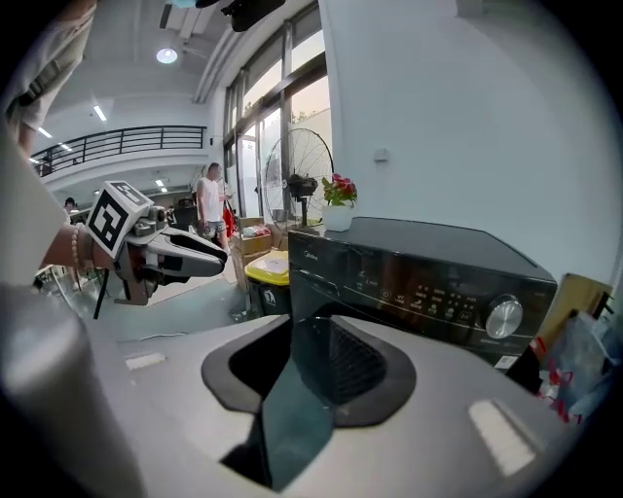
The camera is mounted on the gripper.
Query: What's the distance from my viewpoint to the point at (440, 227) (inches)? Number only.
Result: 17.3
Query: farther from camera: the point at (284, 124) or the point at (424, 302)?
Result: point at (284, 124)
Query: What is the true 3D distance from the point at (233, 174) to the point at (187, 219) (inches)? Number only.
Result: 58.1
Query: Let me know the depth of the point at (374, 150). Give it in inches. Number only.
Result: 32.2
